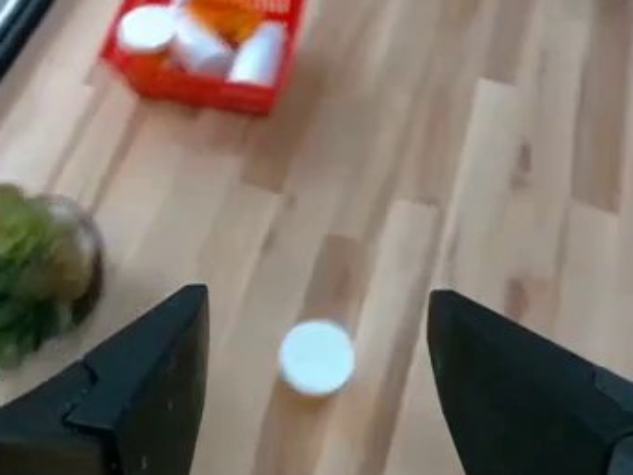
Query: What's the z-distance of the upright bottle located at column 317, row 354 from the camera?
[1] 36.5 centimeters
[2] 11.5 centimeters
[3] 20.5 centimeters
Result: 1
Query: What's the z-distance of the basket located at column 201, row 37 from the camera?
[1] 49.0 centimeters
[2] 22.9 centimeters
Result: 1
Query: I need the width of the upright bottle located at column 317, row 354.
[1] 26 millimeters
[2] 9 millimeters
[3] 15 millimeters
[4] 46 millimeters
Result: 4
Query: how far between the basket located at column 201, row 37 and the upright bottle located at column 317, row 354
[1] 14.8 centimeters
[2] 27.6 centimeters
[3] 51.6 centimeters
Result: 2
